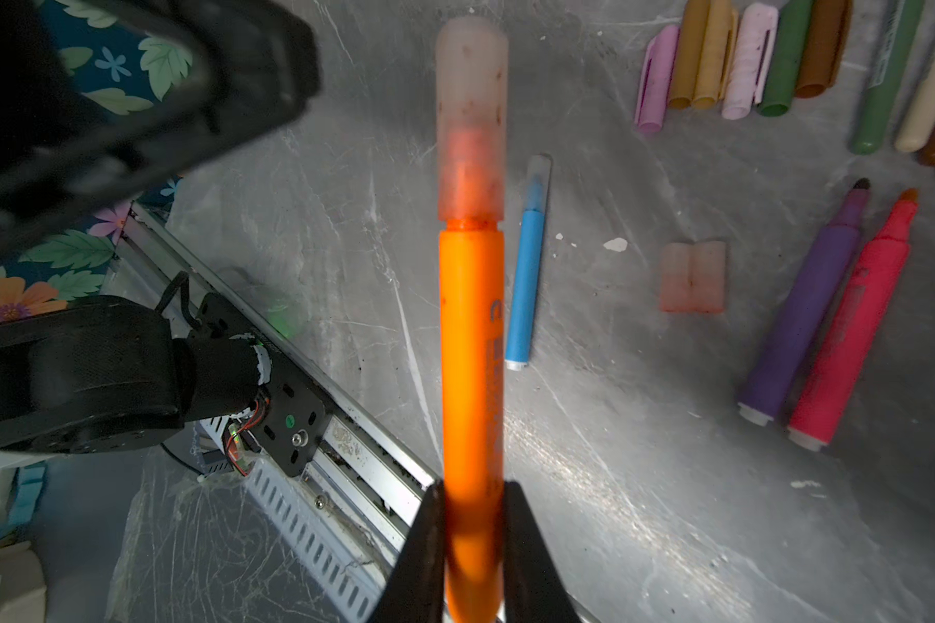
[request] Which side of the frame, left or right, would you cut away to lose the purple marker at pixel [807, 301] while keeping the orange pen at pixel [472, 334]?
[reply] right
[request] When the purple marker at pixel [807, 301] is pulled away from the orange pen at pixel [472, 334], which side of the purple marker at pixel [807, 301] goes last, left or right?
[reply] left
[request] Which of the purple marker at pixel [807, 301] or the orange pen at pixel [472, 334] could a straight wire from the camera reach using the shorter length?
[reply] the orange pen
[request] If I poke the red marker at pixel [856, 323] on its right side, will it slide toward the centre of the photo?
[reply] yes
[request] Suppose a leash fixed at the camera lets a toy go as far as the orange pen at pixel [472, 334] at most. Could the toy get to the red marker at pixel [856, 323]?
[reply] no
